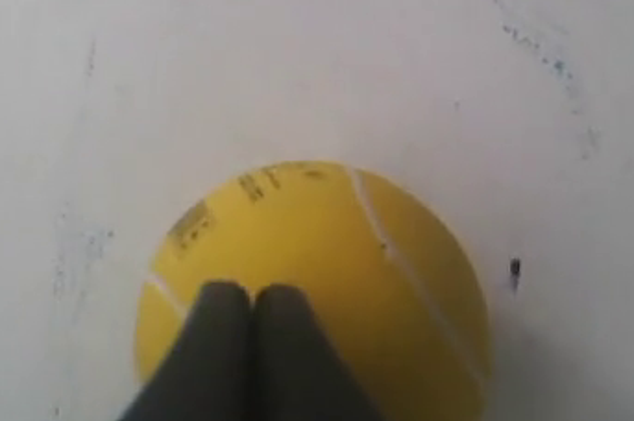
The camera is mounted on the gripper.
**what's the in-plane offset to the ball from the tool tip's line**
right 1 cm / up 1 cm

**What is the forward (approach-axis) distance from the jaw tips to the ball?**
2 cm

